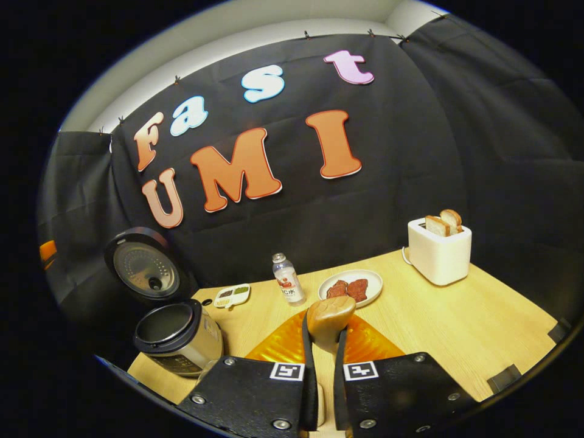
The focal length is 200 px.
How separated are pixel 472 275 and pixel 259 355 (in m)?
0.577

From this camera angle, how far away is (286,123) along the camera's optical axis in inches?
26.14

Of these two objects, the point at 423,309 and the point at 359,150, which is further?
the point at 359,150

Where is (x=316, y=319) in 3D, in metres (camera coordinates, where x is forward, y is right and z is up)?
(0.099, 0.012, -0.067)

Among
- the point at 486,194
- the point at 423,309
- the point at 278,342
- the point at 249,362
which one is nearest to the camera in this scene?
the point at 249,362

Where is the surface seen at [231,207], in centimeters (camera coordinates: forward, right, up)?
(77.9, -25.4, 5.3)

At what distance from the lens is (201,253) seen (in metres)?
0.869

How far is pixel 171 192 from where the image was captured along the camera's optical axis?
816mm

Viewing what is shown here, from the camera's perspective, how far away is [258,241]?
2.605 ft

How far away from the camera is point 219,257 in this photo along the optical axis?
33.48 inches

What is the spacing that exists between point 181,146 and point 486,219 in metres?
1.417

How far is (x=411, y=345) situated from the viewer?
0.243m

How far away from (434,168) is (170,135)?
4.050 feet

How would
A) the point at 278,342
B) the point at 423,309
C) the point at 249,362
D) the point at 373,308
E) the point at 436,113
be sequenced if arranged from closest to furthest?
the point at 249,362 → the point at 278,342 → the point at 423,309 → the point at 373,308 → the point at 436,113

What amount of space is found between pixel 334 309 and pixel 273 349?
0.150 ft

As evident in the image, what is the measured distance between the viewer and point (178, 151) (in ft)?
2.494

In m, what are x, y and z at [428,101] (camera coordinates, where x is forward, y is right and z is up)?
(0.536, 0.568, 0.609)

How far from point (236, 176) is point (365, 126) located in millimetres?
552

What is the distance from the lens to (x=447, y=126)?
544 mm

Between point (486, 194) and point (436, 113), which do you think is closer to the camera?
point (486, 194)

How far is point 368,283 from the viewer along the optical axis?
1.730 ft

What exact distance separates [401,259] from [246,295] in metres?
0.612

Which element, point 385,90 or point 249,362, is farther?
point 385,90
